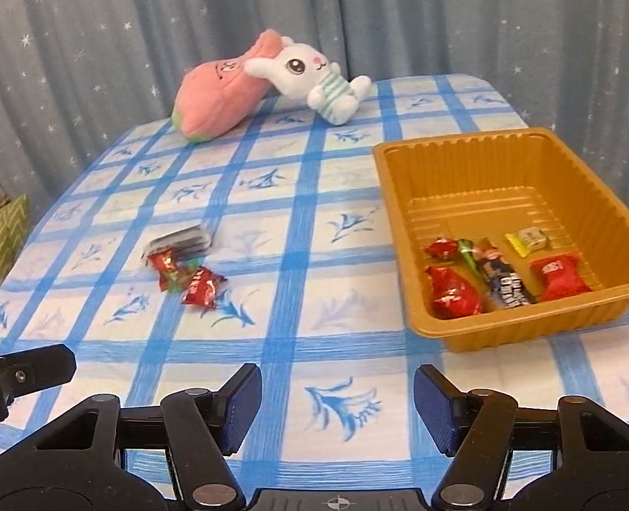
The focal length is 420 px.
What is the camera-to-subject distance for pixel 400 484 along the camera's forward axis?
0.235 meters

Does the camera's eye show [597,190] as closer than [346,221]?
Yes

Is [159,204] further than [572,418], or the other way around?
[159,204]

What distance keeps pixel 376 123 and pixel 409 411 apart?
19.14 inches

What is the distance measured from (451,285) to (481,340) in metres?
0.047

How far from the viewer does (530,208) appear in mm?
418

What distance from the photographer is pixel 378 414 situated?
0.279 m

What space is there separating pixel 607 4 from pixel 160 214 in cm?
105.0

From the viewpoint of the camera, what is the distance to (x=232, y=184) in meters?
0.568

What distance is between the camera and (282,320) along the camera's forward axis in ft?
1.202

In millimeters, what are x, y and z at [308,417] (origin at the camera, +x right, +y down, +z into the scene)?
(-5, 115, 288)

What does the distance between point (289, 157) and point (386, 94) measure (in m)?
0.274

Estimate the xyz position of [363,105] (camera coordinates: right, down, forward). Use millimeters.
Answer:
(84, -265, 713)

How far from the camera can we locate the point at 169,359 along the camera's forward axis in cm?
35.4

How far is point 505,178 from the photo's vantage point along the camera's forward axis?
446 millimetres

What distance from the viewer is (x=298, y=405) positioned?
0.977 ft

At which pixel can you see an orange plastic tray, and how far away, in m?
(621,225), 0.290 m

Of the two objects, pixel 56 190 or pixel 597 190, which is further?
pixel 56 190
